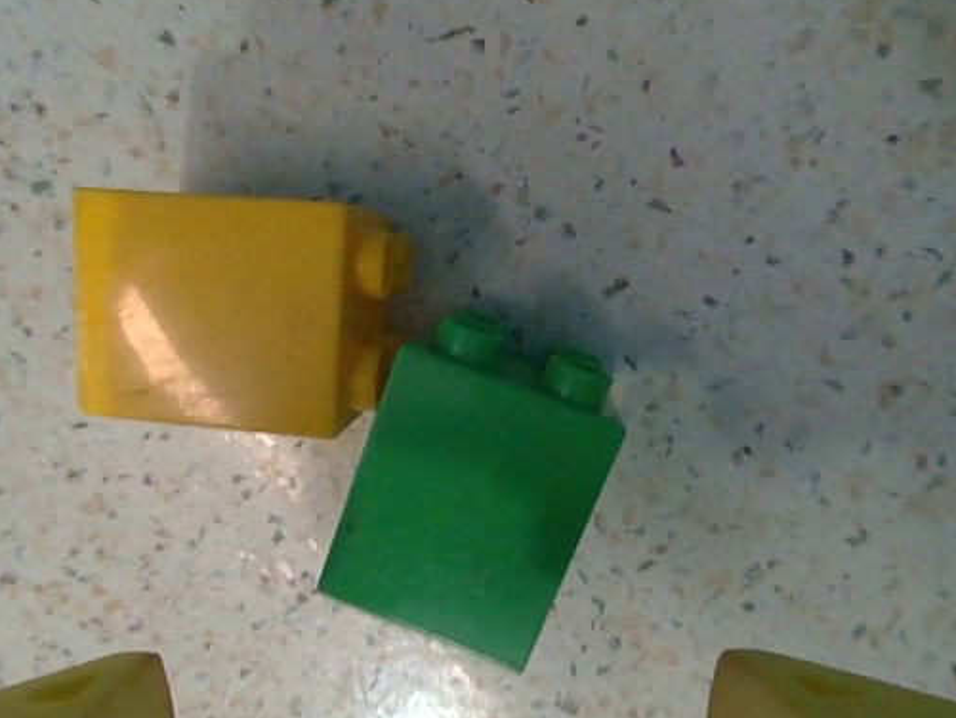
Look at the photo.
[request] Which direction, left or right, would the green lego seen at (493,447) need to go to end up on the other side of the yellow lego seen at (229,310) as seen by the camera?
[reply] left
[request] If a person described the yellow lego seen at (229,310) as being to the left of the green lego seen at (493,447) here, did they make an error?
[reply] no
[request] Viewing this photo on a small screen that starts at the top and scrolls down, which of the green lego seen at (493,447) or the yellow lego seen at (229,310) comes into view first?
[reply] the yellow lego
